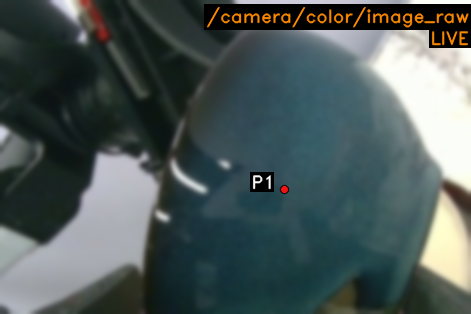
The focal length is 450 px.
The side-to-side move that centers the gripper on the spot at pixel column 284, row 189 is 0.005 meters right.
